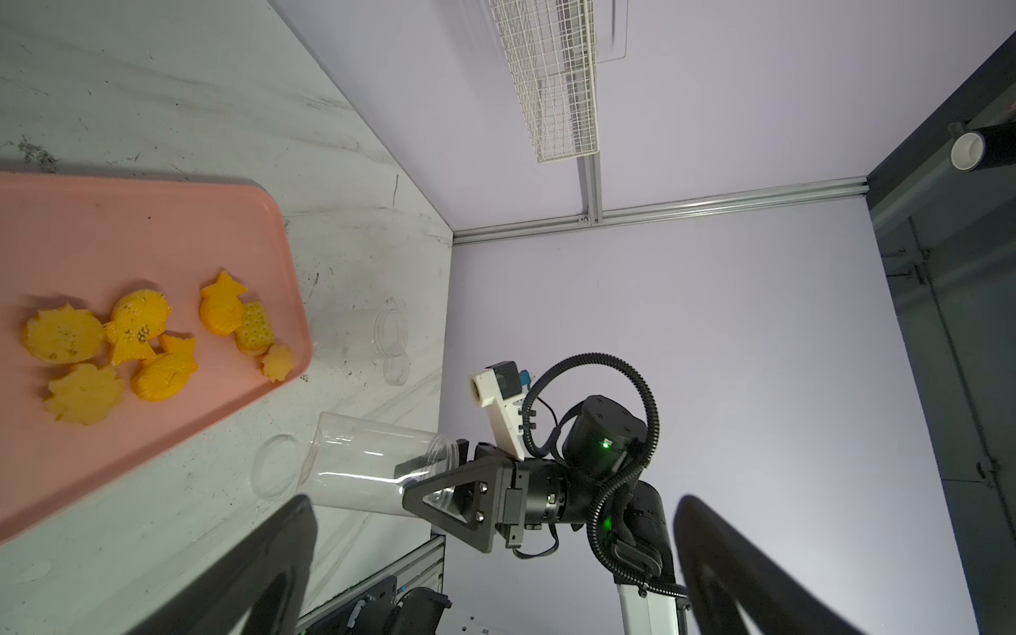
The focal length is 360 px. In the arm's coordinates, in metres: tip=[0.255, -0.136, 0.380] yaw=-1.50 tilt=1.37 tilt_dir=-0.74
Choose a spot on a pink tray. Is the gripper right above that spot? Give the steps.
Pink tray: pixel (97, 239)
Spot straight below the gripper: left of the image
Gap right in the image ≈ 0.060 m
Gap up in the image ≈ 0.156 m
Image right, in the arm's axes = (cos(yaw), sin(yaw)) = (cos(-1.50), sin(-1.50)) = (0.071, -0.997)
Image up, in the arm's axes = (-sin(yaw), cos(yaw)) = (0.997, 0.071)
Move = gap right × image right + gap up × image up = 0.060 × (0.071, -0.997) + 0.156 × (0.997, 0.071) = (0.160, -0.049) m
New position = tip + move = (0.255, -0.136) + (0.160, -0.049) = (0.415, -0.185) m
Length of the move = √(0.160² + (-0.049)²) = 0.167 m
Lined up (within 0.02 m)? 0.167 ≥ 0.02, so no
